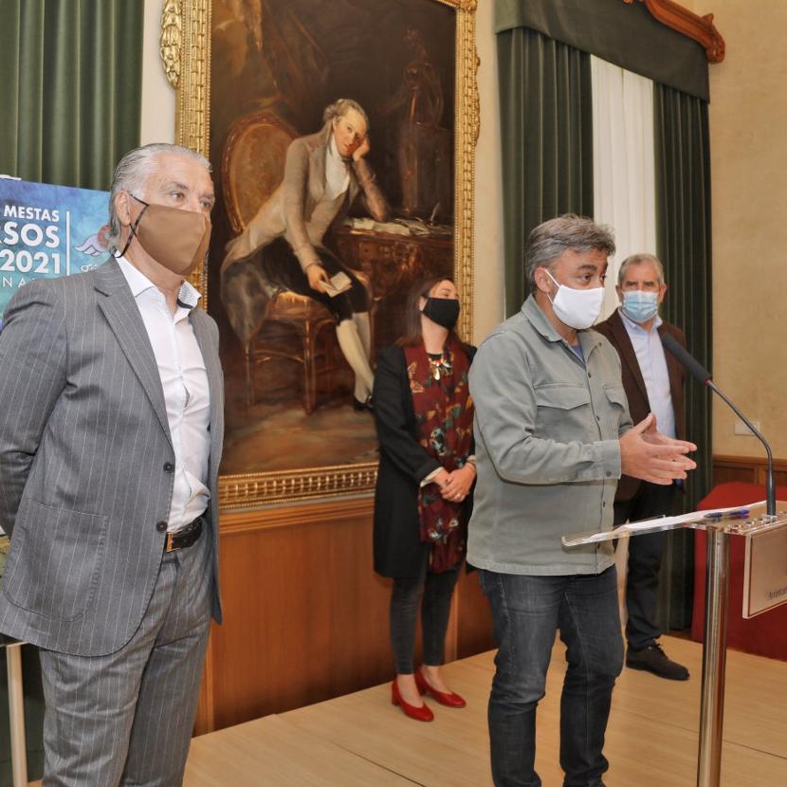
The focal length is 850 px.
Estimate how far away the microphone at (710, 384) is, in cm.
164.7
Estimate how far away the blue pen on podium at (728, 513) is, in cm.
154.2
